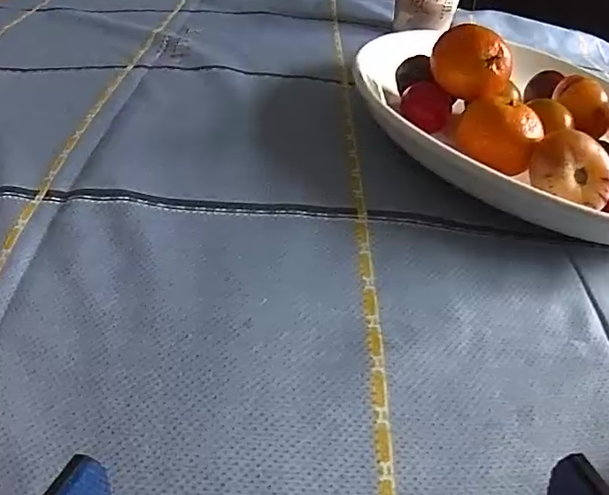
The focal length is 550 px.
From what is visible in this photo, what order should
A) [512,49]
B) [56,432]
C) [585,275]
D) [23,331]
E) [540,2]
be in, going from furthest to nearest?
1. [540,2]
2. [512,49]
3. [585,275]
4. [23,331]
5. [56,432]

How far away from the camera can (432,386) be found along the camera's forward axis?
184 mm

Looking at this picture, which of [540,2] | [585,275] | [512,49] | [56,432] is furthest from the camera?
[540,2]

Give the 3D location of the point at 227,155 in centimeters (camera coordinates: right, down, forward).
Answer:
(-4.1, -4.9, 28.5)

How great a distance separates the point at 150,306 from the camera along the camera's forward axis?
7.89 inches

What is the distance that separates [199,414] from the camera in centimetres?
16.7

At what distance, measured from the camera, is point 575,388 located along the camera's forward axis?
188 mm

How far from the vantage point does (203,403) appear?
170 mm

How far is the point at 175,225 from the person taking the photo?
0.238 meters

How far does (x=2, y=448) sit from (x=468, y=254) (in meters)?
0.206

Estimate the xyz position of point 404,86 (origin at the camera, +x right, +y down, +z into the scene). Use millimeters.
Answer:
(60, -100, 322)

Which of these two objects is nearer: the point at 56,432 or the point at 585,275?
the point at 56,432

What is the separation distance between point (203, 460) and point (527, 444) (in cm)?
10.9

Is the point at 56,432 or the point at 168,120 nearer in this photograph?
the point at 56,432

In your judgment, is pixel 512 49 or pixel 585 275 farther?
pixel 512 49

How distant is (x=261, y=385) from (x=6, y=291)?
0.371ft

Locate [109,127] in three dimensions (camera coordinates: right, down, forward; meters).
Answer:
(-0.114, -0.072, 0.301)

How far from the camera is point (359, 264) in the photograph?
229mm

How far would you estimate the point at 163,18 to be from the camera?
0.474m

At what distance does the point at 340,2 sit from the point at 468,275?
0.431 m

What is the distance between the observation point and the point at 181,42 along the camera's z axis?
421mm

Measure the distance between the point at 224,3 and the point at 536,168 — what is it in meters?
0.394

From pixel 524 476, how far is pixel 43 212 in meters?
0.231
